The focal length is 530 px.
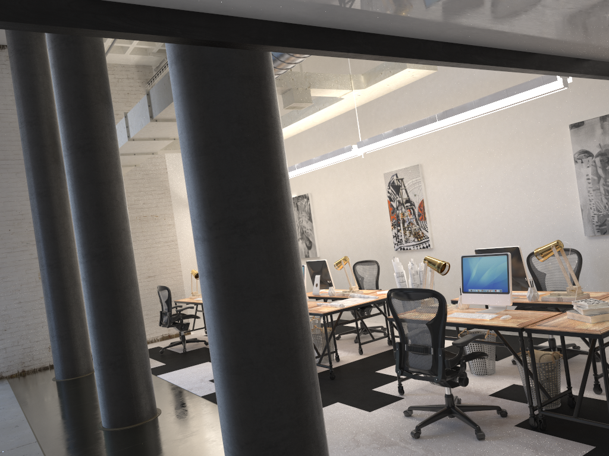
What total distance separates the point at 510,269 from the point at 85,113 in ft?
13.4

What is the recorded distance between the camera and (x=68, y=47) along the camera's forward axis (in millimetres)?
5036

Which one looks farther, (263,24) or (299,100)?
(299,100)

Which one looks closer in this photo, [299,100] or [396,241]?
[299,100]

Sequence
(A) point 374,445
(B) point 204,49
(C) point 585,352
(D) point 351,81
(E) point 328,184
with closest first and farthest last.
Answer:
(B) point 204,49 < (A) point 374,445 < (C) point 585,352 < (D) point 351,81 < (E) point 328,184

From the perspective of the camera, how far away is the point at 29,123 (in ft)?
25.0

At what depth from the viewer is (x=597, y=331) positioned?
3276 millimetres

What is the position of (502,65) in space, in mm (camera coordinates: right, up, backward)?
(888, 767, -2368)

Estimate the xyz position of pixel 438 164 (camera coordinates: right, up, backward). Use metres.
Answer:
(1.81, 0.97, -7.10)

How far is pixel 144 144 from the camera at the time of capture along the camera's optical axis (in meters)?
6.67

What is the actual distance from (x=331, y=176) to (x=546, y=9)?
23.4 feet

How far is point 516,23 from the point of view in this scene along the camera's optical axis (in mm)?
2072

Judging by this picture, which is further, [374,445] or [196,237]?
[374,445]

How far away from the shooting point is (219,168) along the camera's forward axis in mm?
2462

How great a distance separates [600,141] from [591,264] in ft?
4.19

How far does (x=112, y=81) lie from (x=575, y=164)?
7876 mm

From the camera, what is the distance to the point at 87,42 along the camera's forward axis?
5.11 meters

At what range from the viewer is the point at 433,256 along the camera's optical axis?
291 inches

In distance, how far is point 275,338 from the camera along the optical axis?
247cm

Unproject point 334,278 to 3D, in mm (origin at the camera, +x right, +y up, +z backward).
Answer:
(534, -749, -9385)

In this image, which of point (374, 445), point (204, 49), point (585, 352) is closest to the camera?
point (204, 49)

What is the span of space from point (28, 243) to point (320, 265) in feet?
16.6

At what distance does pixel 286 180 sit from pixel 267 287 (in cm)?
55
